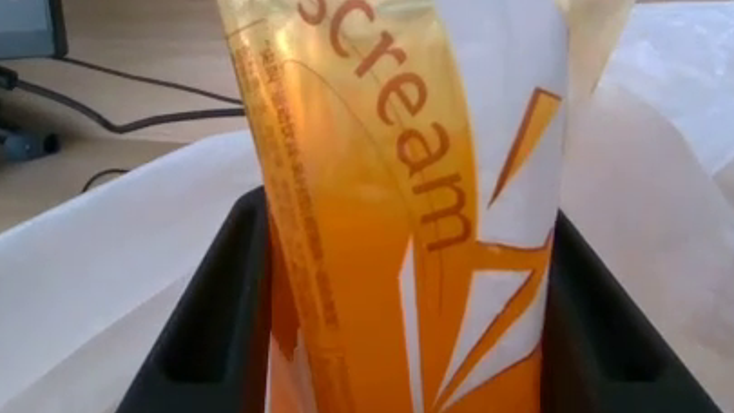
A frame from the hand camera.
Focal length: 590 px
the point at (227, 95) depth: 49 centimetres.
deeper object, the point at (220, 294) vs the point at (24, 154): The point at (24, 154).
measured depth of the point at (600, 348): 9 centimetres.
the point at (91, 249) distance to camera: 15 centimetres.
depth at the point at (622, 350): 9 centimetres.
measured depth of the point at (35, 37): 36 centimetres.
